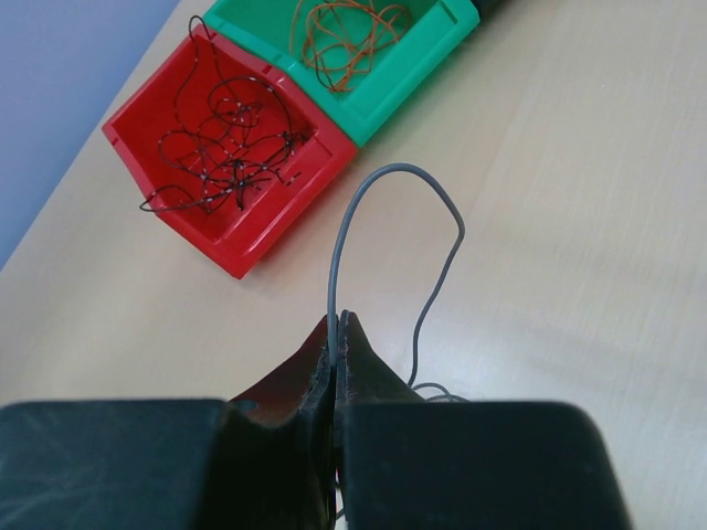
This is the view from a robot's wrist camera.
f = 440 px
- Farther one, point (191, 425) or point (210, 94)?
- That's point (210, 94).
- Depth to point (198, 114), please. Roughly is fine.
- Around 37 centimeters.
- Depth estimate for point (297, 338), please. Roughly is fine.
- About 28 centimeters.
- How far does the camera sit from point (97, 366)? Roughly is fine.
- The camera is 36 centimeters from point (97, 366).
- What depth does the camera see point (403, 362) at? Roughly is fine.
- I'd estimate 25 centimeters.
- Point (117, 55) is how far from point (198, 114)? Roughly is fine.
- I get 32 centimeters.
